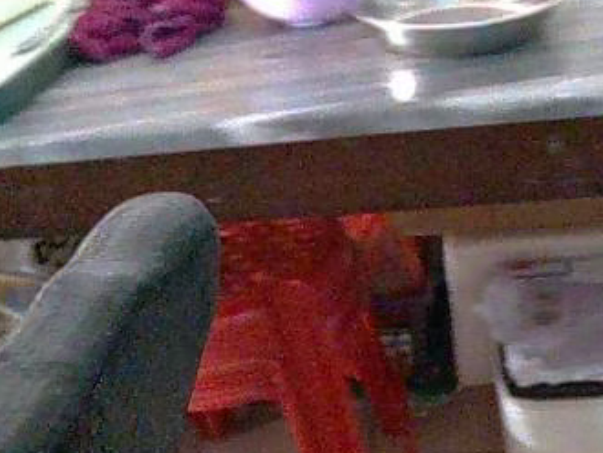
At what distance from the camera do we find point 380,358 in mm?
1034

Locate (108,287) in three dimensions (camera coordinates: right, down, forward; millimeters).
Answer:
(-19, 6, 78)

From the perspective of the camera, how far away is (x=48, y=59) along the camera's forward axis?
1.972 ft

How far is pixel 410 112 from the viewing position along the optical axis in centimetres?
45.6

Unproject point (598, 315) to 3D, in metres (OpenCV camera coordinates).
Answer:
(0.376, 0.113, 0.904)

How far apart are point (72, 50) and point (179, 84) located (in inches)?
5.17

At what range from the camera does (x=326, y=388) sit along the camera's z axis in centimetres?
78.6

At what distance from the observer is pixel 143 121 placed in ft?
1.67

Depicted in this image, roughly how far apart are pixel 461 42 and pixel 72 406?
46.2 cm

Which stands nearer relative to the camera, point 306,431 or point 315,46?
point 315,46

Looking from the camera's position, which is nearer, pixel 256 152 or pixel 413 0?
pixel 256 152

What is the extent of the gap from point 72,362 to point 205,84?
49.5cm

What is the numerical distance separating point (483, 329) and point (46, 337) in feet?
3.43

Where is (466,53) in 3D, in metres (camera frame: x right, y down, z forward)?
(0.114, -0.119, 0.497)

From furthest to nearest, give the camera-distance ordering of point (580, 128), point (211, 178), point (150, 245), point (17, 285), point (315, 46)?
1. point (17, 285)
2. point (315, 46)
3. point (211, 178)
4. point (580, 128)
5. point (150, 245)

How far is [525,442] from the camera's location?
0.93 meters

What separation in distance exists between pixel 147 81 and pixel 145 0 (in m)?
0.12

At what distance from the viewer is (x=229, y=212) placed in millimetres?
518

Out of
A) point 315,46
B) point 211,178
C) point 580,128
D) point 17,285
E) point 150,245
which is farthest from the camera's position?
point 17,285

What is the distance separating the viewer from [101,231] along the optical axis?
0.300ft

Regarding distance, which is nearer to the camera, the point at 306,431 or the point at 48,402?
the point at 48,402

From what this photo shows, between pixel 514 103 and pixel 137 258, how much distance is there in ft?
1.29

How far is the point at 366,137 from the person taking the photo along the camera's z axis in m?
0.46
